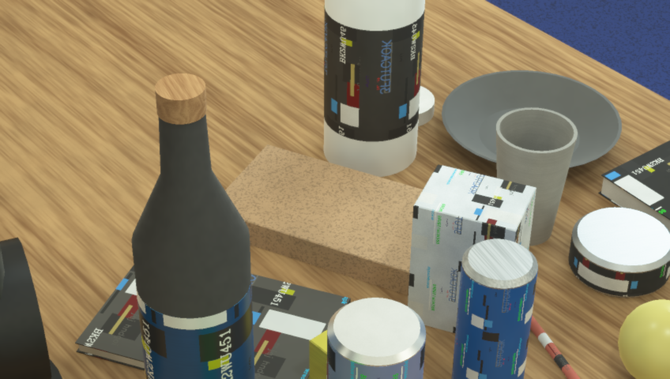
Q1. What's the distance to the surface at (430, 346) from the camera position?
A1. 1.057 m

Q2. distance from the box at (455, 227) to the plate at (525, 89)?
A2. 0.366 m

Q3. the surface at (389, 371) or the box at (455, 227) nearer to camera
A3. the surface at (389, 371)

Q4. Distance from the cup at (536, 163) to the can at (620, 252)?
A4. 0.100 m

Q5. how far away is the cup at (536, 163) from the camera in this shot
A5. 1.095 m

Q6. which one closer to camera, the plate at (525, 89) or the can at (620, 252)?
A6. the can

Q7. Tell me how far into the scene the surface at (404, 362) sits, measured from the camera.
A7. 0.876 m

